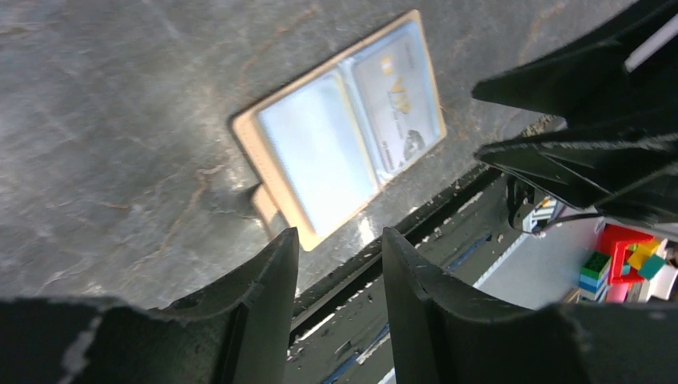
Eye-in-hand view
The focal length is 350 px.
Prompt: Give an estimate of the distance between the point at (480, 130) and the card holder @ (340, 136). Report lengths in inches.
Response: Approx. 7 in.

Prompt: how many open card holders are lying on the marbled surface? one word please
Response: one

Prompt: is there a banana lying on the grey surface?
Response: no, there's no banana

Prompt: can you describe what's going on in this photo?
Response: a tan-edged holder with clear pockets lies open on a dark grey, marbled surface, and one pocket has a card with yellow markings in it. black gripper fingers poke in from the bottom and the right. past the edge of the surface there's a cable and some brightly coloured blocks.

